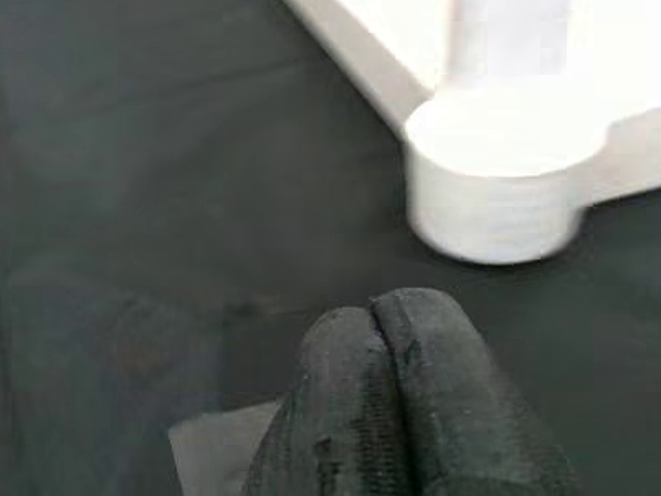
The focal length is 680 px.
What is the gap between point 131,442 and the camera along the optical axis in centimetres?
17.0

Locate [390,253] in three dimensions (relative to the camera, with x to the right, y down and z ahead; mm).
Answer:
(19, 2, 213)

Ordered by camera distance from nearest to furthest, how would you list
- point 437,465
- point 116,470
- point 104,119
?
1. point 437,465
2. point 116,470
3. point 104,119

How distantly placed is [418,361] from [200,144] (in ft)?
0.70

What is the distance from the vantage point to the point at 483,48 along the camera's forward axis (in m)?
0.20

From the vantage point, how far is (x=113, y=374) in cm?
18.6

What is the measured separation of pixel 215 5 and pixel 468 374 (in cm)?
35.1

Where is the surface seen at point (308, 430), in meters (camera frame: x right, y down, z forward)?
(-0.002, 0.018, 0.066)

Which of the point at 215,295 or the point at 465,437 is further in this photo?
the point at 215,295

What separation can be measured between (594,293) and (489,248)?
0.03 meters

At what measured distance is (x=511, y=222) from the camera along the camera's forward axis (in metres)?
0.19

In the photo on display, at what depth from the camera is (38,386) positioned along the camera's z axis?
18.5 centimetres

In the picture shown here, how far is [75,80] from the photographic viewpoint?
32.5 cm

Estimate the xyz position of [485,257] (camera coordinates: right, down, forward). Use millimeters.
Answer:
(45, 3, 197)

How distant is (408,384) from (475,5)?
0.478 feet

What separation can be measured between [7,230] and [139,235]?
50 millimetres

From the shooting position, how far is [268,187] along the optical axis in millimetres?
245

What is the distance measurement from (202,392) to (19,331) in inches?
2.58

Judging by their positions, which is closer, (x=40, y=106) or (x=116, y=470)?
(x=116, y=470)

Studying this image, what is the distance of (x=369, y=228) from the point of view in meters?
0.22

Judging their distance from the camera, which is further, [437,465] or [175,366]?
[175,366]

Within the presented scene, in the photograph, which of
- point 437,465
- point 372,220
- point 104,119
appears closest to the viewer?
point 437,465

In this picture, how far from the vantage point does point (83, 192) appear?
0.25 m
